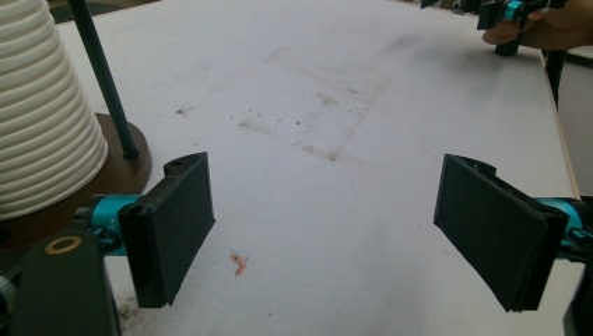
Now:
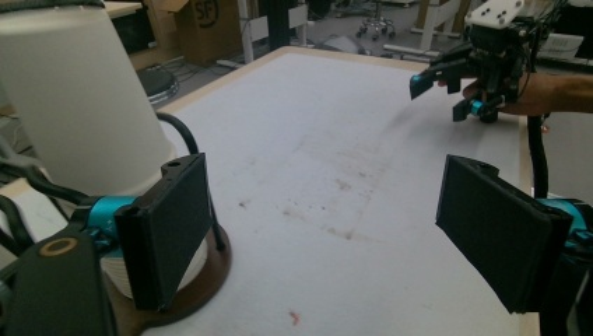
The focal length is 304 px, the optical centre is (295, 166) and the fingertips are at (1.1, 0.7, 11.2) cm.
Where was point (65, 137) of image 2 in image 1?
out of view
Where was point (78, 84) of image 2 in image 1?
out of view
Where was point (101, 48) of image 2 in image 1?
out of view
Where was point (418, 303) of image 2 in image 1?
[438, 247]
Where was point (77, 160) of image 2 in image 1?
out of view
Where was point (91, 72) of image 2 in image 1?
out of view
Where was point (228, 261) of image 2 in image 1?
[141, 174]
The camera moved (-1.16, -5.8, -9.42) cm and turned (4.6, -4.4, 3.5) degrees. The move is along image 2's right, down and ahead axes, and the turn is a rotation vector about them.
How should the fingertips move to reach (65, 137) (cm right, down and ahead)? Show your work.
Same point in image 1: out of view, so can't triangulate
Depth: about 15.0 cm
Right of the camera: about -11.5 cm
Down from the camera: about -1.4 cm
Offset = (right, down, depth) - fingertips = (-11.5, -1.4, 15.0) - (1.1, 0.7, 11.2) = (-12.6, -2.1, 3.8) cm
Is that point where the fingertips would close? no
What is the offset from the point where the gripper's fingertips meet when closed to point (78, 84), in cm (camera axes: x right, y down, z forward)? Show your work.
Same point in image 1: out of view, so can't triangulate
Depth: about 14.4 cm
Right of the camera: about -10.4 cm
Down from the camera: about -4.0 cm
Offset = (right, down, depth) - fingertips = (-10.4, -4.0, 14.4) - (1.1, 0.7, 11.2) = (-11.5, -4.7, 3.2) cm
Is that point where the fingertips would close? no
